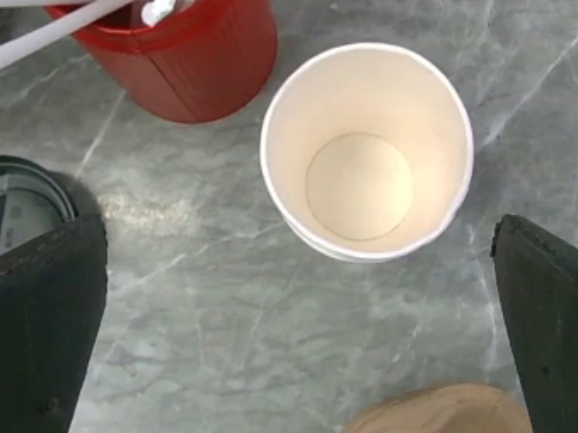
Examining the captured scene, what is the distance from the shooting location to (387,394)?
1.310 ft

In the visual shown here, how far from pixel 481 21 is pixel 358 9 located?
80 mm

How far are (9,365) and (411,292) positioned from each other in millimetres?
319

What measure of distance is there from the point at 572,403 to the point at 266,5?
11.72 inches

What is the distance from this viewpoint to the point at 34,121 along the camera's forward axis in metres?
0.430

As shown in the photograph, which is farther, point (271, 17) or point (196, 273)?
point (196, 273)

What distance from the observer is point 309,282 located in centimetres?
40.9

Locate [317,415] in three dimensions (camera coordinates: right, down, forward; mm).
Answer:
(17, 114, 401)

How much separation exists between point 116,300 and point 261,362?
94 millimetres

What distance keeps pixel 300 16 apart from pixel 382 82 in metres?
0.145

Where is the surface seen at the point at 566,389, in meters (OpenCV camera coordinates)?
(0.044, 0.027, 0.107)

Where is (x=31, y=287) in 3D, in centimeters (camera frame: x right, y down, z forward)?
(-4.2, 1.1, 11.5)

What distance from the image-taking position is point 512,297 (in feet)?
0.453

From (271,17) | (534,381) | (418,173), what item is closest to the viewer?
(534,381)

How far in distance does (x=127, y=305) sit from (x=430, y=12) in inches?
10.40

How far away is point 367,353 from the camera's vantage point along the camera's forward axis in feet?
1.321

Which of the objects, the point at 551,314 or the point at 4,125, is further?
the point at 4,125

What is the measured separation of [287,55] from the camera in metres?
0.424

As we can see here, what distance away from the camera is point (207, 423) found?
1.326ft

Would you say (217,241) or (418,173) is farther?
(217,241)

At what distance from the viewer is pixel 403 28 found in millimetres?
422

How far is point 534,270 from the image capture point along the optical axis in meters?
0.122

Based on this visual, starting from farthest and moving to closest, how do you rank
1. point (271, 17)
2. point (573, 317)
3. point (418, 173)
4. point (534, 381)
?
1. point (271, 17)
2. point (418, 173)
3. point (534, 381)
4. point (573, 317)
